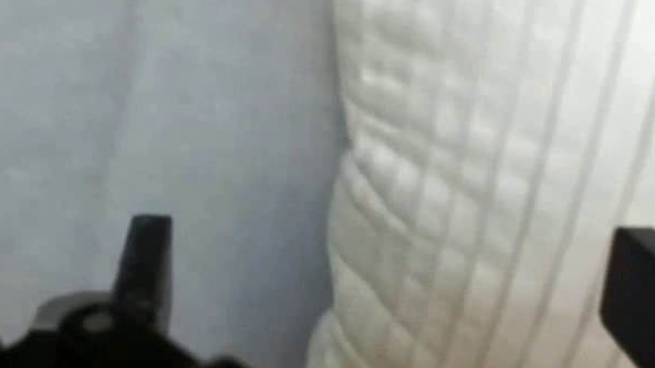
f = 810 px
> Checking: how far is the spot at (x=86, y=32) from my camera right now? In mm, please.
about 366 mm
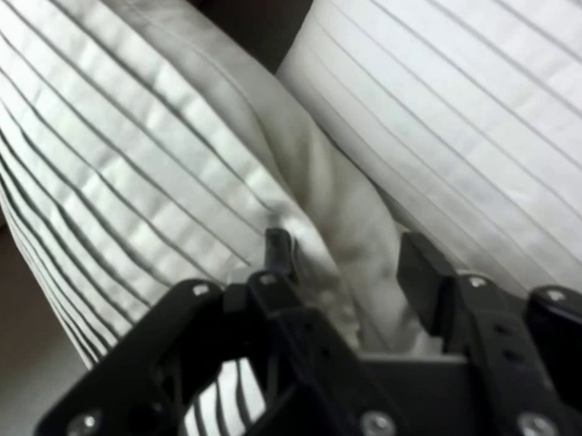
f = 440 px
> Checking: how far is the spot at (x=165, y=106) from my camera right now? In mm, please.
about 180 mm
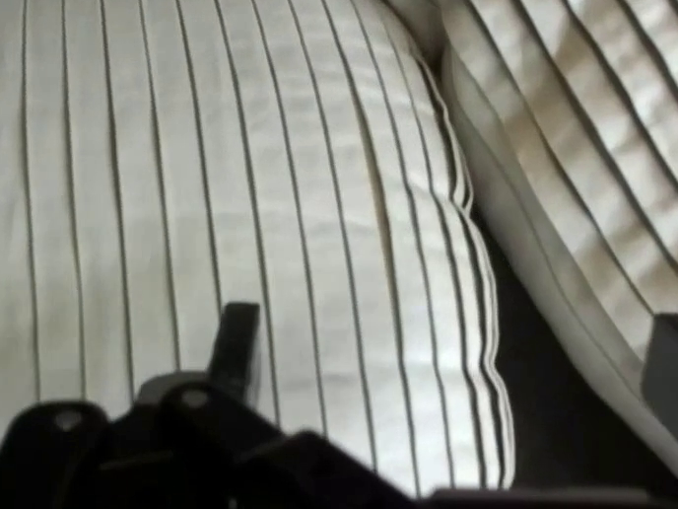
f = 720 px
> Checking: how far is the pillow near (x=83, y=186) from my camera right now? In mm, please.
about 225 mm
